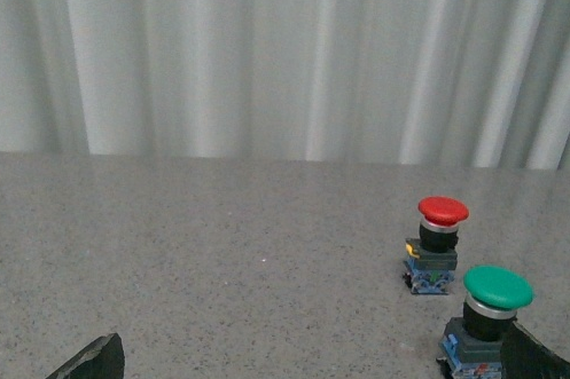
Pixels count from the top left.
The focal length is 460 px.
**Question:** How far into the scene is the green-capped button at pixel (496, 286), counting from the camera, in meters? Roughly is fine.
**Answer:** about 0.26 m

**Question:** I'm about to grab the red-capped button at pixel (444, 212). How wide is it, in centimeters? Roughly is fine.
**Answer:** about 4 cm

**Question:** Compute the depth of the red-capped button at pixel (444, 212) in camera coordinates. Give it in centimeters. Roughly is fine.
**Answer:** about 35 cm

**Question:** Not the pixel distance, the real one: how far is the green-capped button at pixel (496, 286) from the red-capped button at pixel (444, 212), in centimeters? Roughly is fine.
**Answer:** about 10 cm

